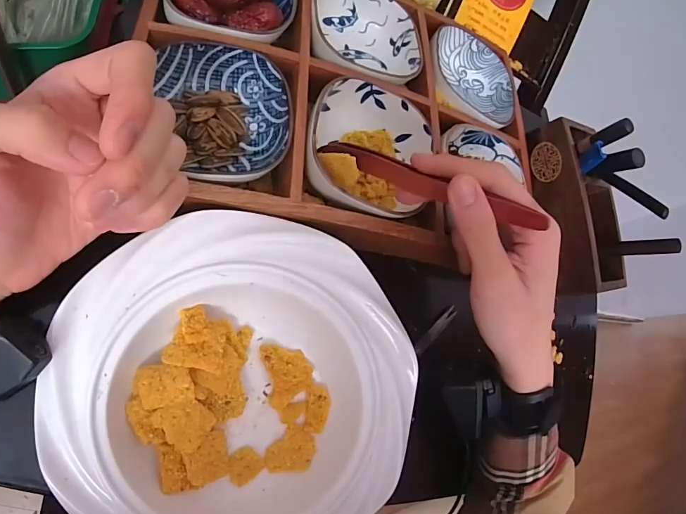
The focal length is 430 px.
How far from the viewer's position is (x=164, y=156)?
15.7cm

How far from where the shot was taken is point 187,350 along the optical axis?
8.50 inches

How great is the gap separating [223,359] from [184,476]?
2.90 inches

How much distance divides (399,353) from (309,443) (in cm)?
7.9

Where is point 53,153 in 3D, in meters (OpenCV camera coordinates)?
(-0.096, -0.038, 0.120)

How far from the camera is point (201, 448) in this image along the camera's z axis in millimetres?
218

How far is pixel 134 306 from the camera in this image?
0.641 feet

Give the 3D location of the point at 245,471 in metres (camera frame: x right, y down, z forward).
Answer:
(-0.055, 0.131, 0.235)

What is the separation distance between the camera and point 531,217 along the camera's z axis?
22.3 centimetres

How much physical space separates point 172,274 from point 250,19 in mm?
173

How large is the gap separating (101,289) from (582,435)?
0.520m

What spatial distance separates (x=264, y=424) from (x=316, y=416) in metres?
0.033

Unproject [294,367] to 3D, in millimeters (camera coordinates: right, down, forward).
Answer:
(-28, 67, 257)

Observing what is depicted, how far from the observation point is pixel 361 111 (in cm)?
30.3

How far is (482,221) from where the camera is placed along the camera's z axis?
227 millimetres

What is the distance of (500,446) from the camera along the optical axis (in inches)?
10.99

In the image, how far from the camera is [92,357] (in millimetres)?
181
